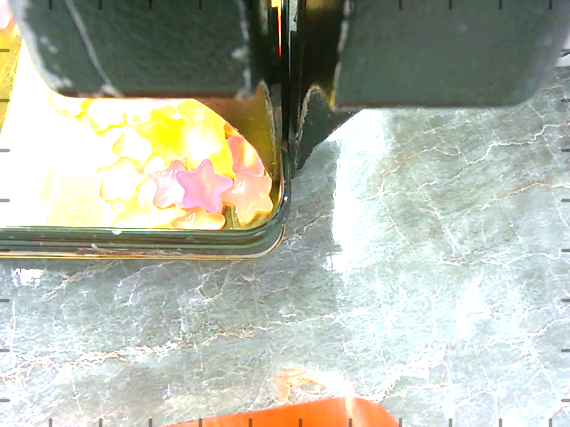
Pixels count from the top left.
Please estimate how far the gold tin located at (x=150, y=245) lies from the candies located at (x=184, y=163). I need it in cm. 4.0 cm
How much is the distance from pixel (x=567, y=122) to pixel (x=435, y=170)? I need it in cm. 6.9 cm
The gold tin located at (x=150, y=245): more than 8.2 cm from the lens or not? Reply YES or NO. YES
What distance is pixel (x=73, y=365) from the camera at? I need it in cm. 14.0 cm
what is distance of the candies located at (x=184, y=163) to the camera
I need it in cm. 15.4 cm
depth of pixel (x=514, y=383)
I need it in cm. 13.5 cm
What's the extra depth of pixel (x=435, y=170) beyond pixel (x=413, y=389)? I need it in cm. 2.2 cm
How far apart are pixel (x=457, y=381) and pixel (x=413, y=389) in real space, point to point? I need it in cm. 1.8 cm
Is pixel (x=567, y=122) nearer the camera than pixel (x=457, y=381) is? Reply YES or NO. NO
